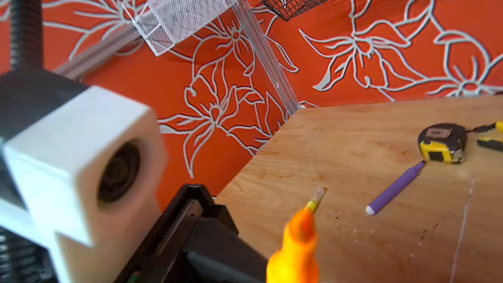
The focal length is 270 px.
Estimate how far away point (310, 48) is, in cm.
73.2
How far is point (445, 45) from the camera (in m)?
0.505
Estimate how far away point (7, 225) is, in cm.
8.3
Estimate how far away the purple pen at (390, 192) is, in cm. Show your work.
Actual size ≈ 12.5 cm
Endpoints: (367, 213), (425, 162)
Size in pixels = √((425 - 367)² + (213 - 162)²) = 77 px
Depth = focal length · actual size / size in pixels = 270 · 12.5 / 77 = 43.8 cm
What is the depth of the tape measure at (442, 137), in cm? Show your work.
Actual size ≈ 6.1 cm
Endpoints: (440, 161), (444, 123)
Size in pixels = √((444 - 440)² + (161 - 123)²) = 38 px
Depth = focal length · actual size / size in pixels = 270 · 6.1 / 38 = 43.3 cm
